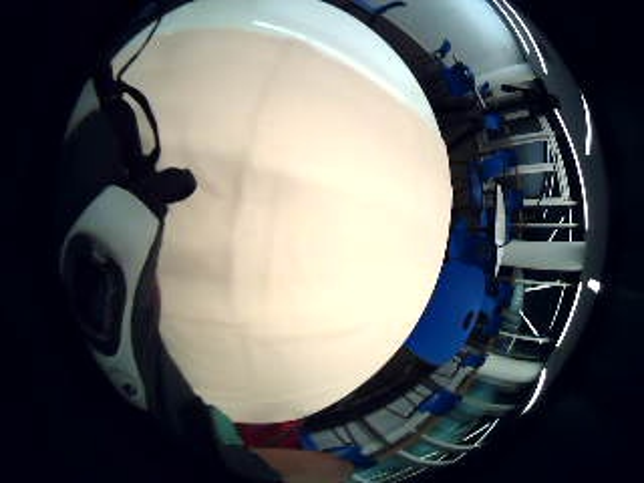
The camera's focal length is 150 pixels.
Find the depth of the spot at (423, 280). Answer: 26.9 cm
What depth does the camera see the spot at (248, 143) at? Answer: 12.0 cm
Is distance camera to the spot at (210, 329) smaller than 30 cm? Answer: Yes
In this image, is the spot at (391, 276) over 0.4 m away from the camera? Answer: No
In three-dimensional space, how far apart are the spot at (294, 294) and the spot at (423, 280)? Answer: 26.0 cm
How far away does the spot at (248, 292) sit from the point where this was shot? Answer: 13.6 cm
